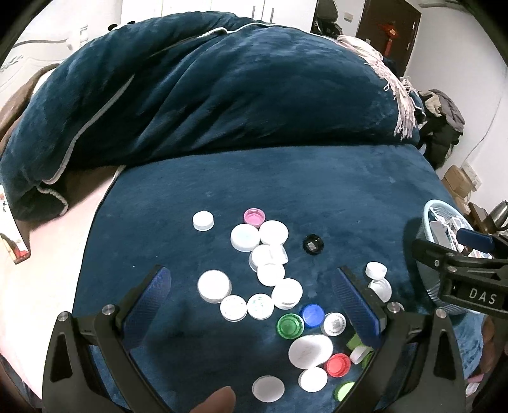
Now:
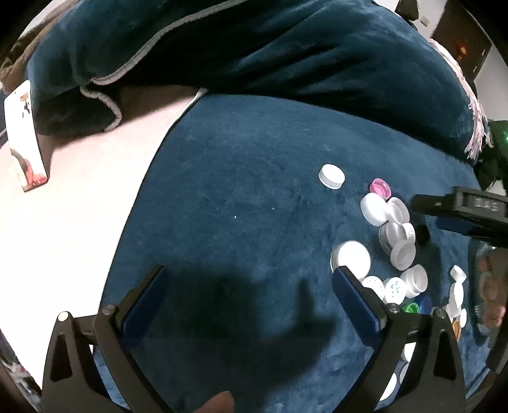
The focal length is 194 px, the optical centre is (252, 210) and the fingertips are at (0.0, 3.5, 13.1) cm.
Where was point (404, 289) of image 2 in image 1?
[271, 303]
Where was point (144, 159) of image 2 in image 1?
[83, 236]
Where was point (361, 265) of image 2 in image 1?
[219, 288]
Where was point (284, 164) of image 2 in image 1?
[167, 221]
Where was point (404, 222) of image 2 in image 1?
[275, 243]
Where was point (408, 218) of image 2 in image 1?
[286, 236]
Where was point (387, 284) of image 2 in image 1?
[249, 300]
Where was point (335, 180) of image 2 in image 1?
[202, 224]
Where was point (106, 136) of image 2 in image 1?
[60, 219]
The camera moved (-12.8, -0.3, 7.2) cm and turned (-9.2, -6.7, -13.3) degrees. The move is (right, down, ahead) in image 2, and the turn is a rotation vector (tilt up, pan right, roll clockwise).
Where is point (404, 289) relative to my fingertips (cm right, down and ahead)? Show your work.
Same point in image 1: (271, 303)
Lens distortion: too large to triangulate
Depth ~ 13.8 cm
Right of the camera ~ 15.4 cm
Down from the camera ~ 8.0 cm
Offset = (right, down, depth) - fingertips = (15.4, 8.0, 13.8) - (0.0, 3.5, 13.1) = (15.4, 4.5, 0.7) cm
Between the fingers? no
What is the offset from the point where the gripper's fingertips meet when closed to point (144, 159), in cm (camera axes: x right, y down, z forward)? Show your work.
Same point in image 1: (83, 236)
Lens distortion: too large to triangulate
Depth ~ 18.1 cm
Right of the camera ~ -11.7 cm
Down from the camera ~ -5.4 cm
Offset = (right, down, depth) - fingertips = (-11.7, -5.4, 18.1) - (0.0, 3.5, 13.1) = (-11.7, -8.9, 5.0) cm
Between the fingers? no
